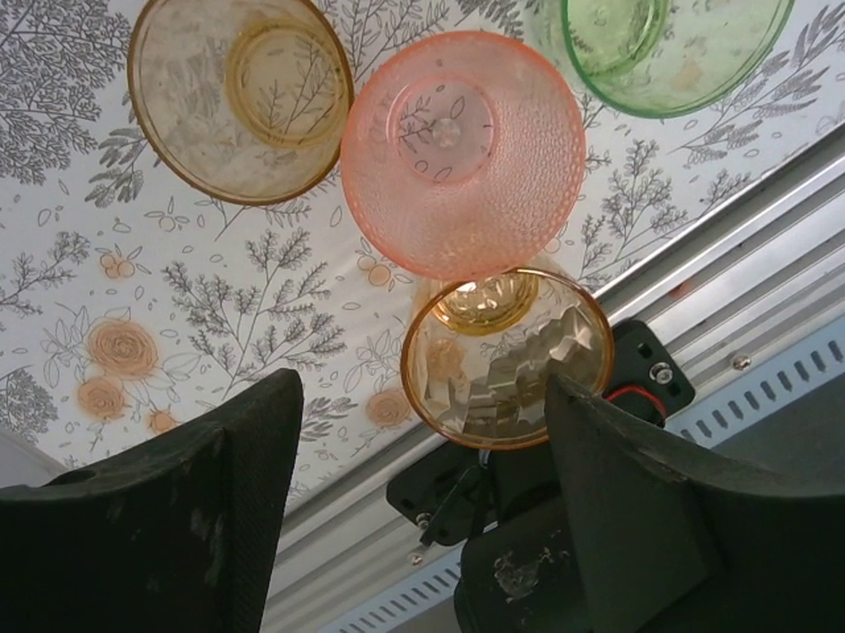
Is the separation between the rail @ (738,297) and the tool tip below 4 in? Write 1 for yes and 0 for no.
0
